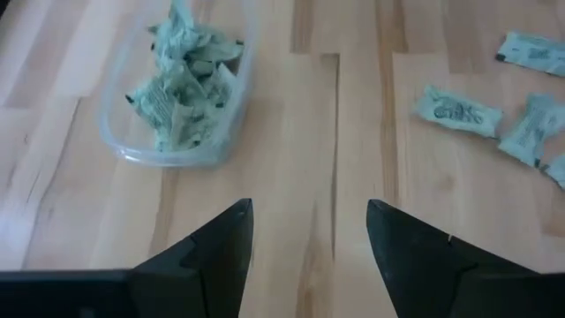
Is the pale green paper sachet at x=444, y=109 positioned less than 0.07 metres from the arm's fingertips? No.
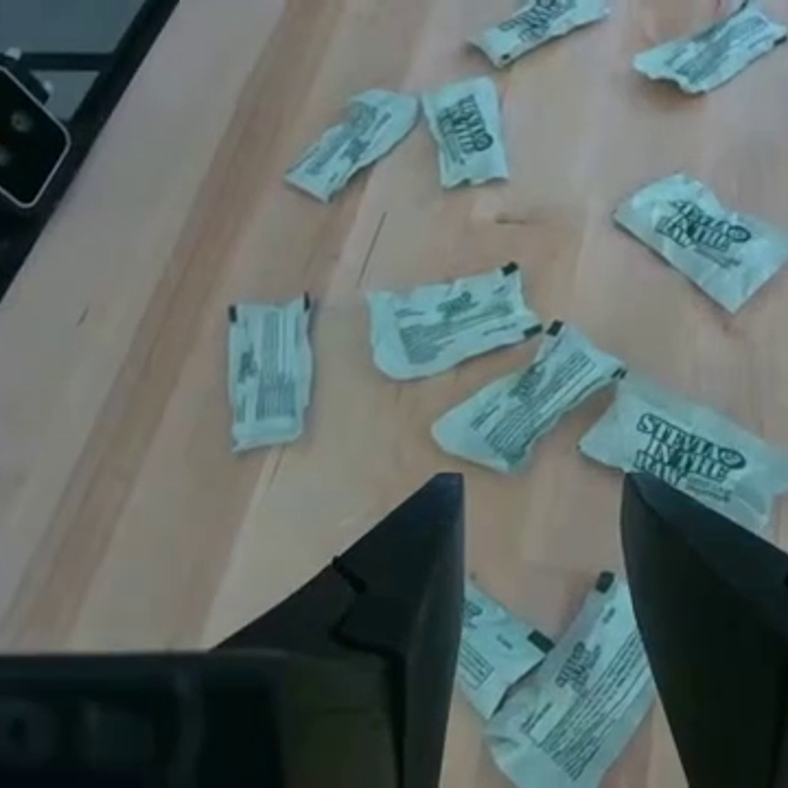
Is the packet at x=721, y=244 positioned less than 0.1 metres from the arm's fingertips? No.
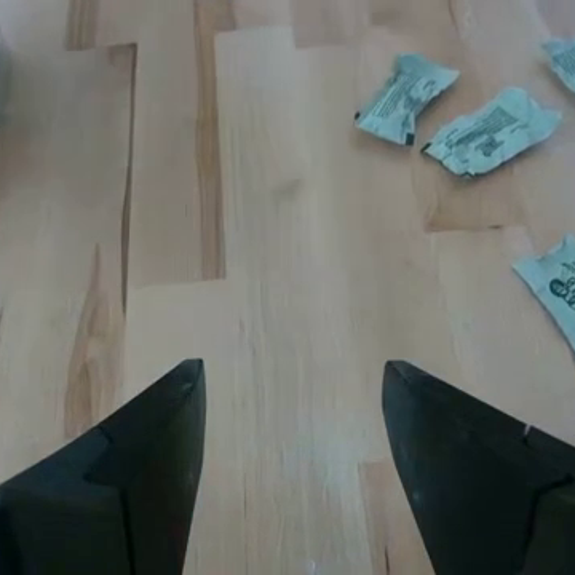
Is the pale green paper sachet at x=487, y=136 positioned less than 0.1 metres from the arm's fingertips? No.
